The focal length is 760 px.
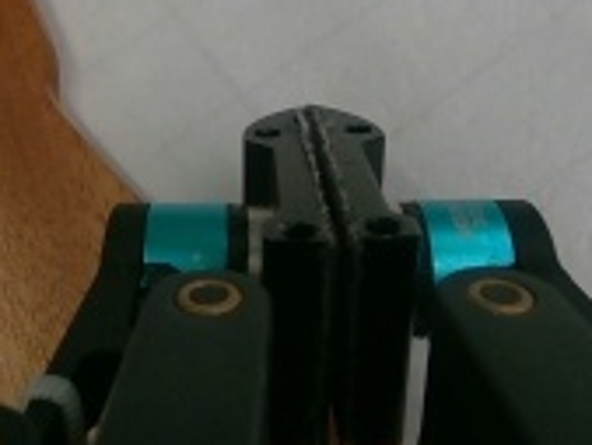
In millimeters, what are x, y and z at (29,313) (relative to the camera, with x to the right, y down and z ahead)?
(-34, 12, 97)

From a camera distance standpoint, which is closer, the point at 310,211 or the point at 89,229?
the point at 310,211

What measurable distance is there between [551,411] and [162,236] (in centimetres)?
4.2

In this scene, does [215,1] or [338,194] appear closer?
[338,194]

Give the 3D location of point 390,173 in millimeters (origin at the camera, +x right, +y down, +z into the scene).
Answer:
(13, -7, 111)

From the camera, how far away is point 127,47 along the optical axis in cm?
11.9

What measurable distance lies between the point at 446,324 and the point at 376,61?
0.061 metres

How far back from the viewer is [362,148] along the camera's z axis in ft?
0.286

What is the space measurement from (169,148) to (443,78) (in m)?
0.043

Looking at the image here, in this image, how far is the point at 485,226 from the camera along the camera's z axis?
0.078m

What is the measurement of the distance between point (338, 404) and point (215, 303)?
0.77 inches

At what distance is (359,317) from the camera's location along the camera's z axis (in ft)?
0.243

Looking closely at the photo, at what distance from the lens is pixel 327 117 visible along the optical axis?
0.094m

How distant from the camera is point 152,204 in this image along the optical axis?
0.083 metres

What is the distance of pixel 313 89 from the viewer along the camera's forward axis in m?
0.116

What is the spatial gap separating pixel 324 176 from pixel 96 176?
0.140ft

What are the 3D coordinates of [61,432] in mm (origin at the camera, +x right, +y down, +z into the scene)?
(-18, 16, 60)

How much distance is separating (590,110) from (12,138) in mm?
86

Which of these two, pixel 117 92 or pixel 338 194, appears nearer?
pixel 338 194

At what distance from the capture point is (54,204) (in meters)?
0.110

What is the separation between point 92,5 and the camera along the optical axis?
0.122m
